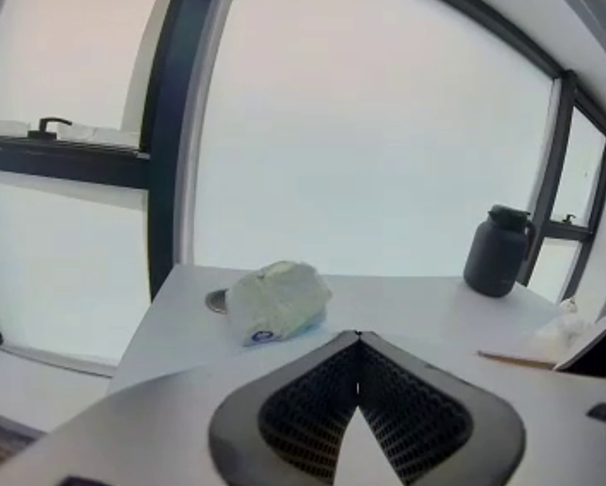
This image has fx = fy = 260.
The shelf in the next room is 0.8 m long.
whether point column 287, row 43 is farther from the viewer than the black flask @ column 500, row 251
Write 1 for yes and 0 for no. 1
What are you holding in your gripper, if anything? Nothing
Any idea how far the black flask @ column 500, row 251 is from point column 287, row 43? 32.5 inches
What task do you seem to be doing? Unclear, perhaps reaching for something on the table
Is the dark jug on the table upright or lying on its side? Upright
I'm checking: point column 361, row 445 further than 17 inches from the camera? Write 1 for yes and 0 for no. 0
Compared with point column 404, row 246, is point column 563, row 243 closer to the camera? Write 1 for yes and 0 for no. 0
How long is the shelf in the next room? 0.8 m
